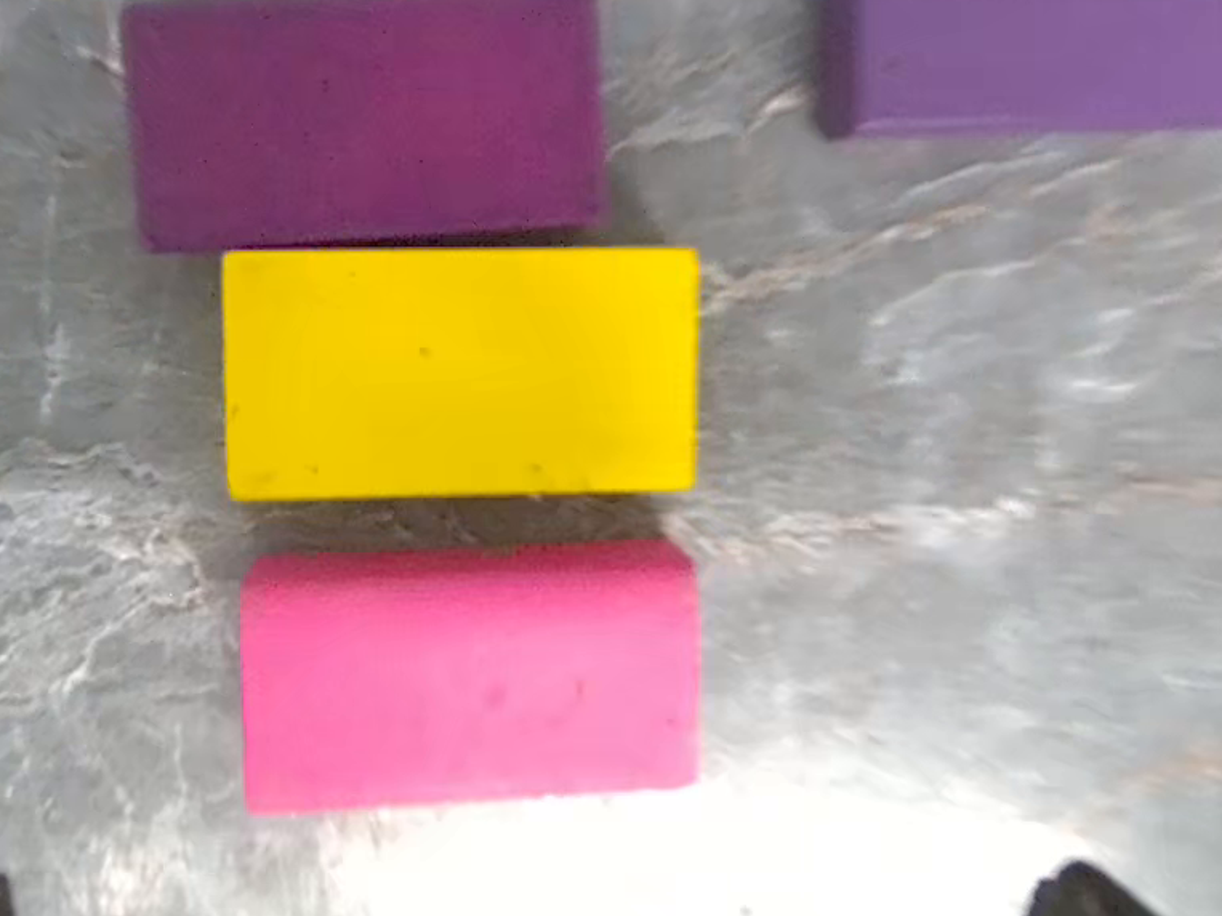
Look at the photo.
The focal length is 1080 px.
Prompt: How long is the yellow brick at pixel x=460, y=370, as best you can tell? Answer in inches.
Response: Somewhere around 2.3 in.

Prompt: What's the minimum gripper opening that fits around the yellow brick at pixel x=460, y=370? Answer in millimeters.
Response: That'd be about 29 mm.

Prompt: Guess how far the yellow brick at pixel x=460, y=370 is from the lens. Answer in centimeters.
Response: It's about 13.5 cm away.

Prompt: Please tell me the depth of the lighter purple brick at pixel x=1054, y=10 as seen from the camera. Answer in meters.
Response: That's 0.136 m.

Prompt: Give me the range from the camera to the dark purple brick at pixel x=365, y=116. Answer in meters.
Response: The camera is 0.132 m from the dark purple brick at pixel x=365, y=116.

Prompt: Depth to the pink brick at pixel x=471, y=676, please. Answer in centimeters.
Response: 13.9 cm.

